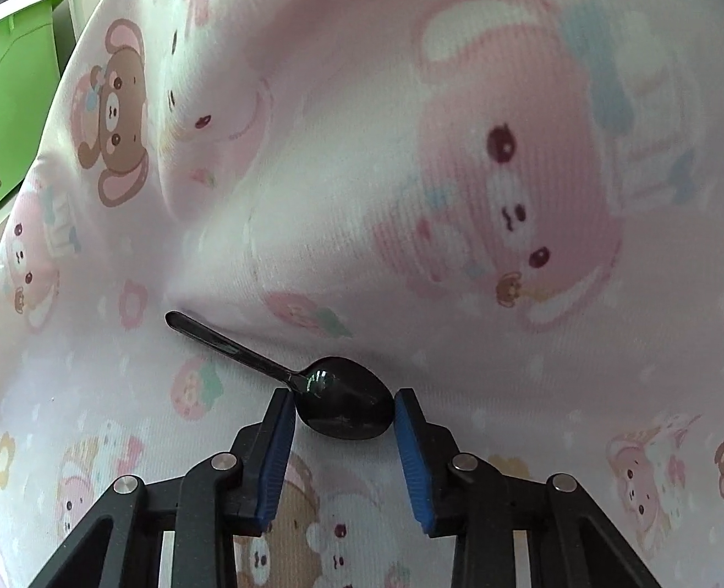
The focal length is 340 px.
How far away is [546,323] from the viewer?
0.089 m

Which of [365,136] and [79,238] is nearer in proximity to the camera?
[365,136]

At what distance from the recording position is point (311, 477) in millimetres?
115

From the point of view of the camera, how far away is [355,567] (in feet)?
0.302

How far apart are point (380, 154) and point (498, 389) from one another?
0.095 m

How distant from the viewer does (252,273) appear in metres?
0.110

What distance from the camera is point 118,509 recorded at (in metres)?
0.048

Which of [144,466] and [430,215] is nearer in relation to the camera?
[430,215]

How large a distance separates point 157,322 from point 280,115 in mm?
129

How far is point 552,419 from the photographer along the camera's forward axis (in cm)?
11.7

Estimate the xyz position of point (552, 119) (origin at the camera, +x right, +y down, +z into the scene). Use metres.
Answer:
(0.034, -0.031, 0.047)

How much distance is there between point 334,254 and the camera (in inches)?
3.56

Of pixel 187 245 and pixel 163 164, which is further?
pixel 187 245

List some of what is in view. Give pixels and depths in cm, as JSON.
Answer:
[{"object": "black plastic spoon", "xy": [339, 400], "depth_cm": 11.7}, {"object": "pink bear-print sheet", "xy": [400, 160], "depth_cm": 6.6}]

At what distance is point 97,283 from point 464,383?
0.644ft

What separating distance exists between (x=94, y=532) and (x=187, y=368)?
0.106 m

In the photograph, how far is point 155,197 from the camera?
138mm

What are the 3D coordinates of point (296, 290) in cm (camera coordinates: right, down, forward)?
(-2.1, -0.1, 10.8)
